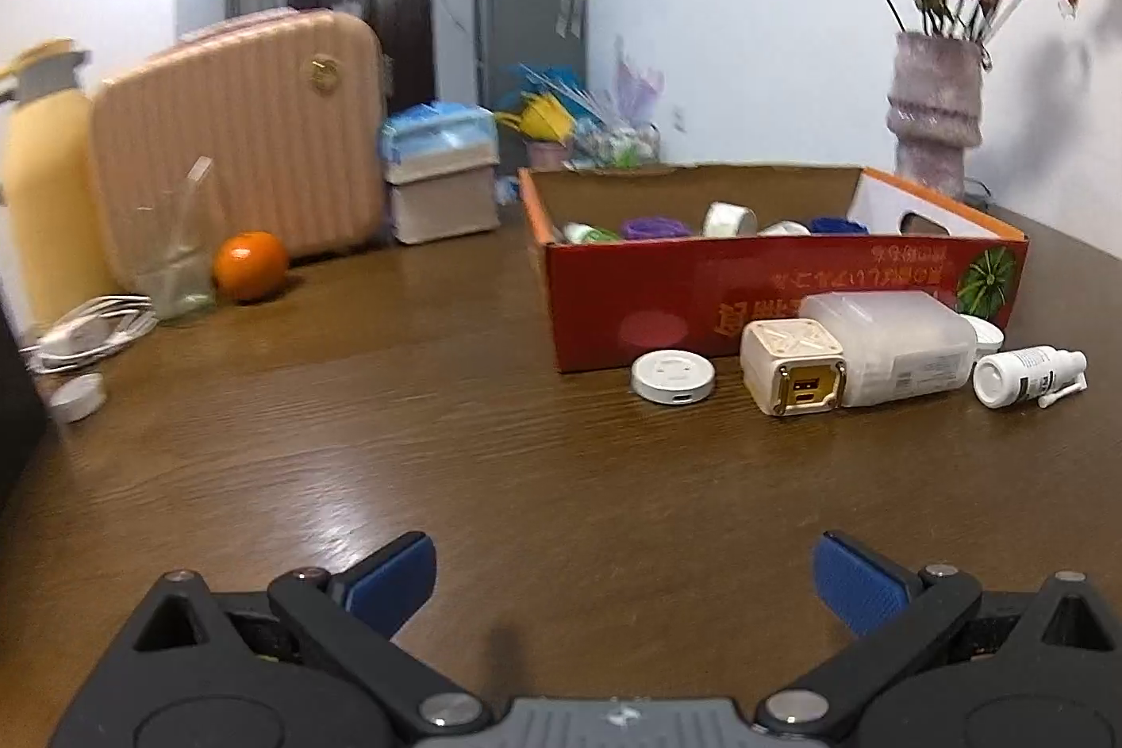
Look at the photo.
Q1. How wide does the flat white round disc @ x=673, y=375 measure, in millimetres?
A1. Somewhere near 42 mm.

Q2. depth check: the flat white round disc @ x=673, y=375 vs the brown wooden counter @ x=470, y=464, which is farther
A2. I think the flat white round disc.

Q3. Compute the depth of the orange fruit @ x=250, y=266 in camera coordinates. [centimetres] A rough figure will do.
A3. Roughly 40 cm from the viewpoint.

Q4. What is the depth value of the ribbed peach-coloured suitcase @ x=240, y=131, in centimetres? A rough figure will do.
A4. Maybe 40 cm.

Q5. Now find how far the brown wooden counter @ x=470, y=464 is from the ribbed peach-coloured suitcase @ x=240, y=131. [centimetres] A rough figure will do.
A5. Around 41 cm, point to point.

